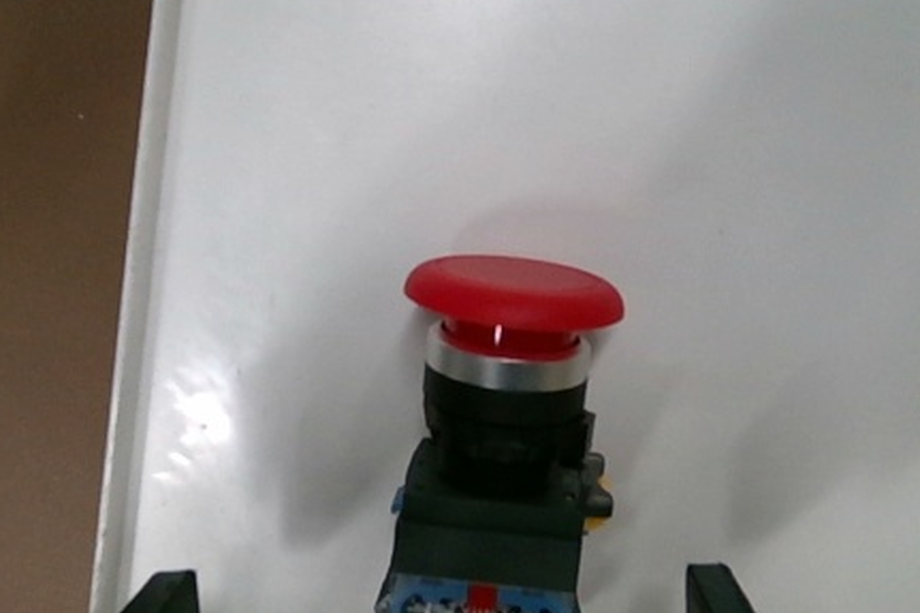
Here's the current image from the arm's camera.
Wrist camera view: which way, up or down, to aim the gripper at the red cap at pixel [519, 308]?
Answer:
up
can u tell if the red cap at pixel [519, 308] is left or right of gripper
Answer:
right
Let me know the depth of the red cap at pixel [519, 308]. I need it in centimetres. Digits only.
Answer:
13.8
